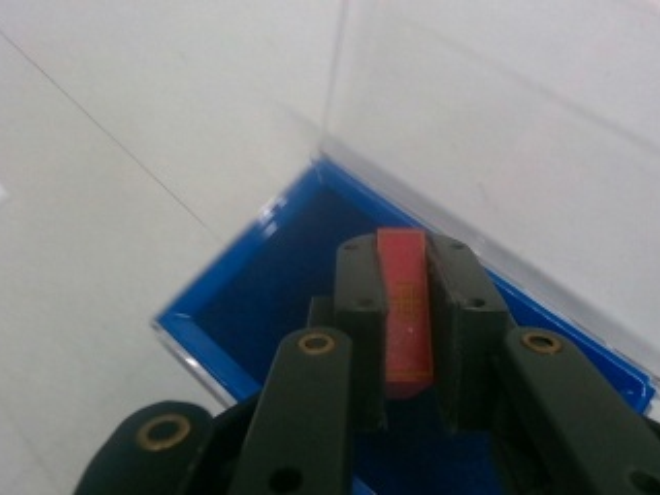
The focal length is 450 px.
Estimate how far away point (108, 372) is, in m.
0.157
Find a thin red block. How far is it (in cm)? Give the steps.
Location: (405, 310)
Opposite edges: (400, 228), (410, 395)
Span in the image = √((410 − 400)² + (395 − 228)²) = 167 px
Physical span ≈ 3.8 cm
Distance = focal length × physical span / span in the image = 450 × 3.8 / 167 = 10.2 cm
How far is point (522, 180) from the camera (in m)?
0.180
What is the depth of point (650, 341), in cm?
15.1
